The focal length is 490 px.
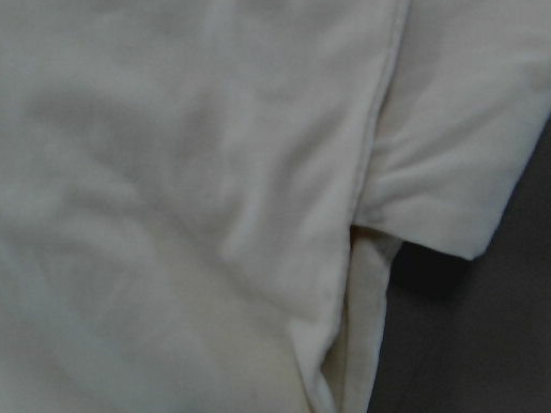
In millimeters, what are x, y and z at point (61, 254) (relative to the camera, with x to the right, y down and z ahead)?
(-66, 15, 155)

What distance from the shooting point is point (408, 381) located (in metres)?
0.148

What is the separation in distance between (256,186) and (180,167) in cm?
2.4

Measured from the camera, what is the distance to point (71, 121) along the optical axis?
0.512 ft

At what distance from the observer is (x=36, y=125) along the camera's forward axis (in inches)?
6.20

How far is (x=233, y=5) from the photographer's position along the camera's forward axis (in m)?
0.148

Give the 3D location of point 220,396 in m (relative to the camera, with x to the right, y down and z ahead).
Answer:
(-0.016, 0.056, 0.144)

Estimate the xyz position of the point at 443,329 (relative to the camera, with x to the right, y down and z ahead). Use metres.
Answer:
(0.050, 0.037, 0.146)

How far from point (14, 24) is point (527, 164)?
161 millimetres

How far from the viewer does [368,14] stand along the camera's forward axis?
5.65 inches

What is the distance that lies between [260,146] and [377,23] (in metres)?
0.049

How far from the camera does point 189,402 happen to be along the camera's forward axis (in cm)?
14.7

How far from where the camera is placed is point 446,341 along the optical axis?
0.146 metres

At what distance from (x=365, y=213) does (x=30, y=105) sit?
0.109m

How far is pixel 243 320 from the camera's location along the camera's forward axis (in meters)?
0.151

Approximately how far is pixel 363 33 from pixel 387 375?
102 millimetres

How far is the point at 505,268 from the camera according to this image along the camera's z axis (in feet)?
0.471

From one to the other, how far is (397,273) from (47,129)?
117mm
